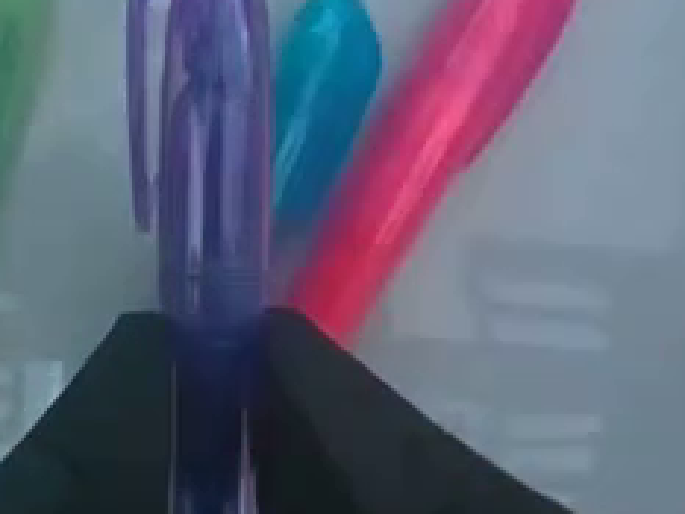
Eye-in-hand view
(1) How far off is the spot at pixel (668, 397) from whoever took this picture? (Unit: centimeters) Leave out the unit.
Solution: 15.4
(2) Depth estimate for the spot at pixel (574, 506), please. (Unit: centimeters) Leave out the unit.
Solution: 15.5
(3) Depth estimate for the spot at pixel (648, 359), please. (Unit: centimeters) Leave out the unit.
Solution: 15.4
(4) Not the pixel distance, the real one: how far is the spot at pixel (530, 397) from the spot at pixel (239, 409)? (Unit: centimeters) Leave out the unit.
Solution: 6.7
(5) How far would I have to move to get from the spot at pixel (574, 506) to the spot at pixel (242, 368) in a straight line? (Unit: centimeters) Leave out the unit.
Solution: 7.7
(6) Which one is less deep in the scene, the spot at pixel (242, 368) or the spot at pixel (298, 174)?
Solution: spot at pixel (242, 368)
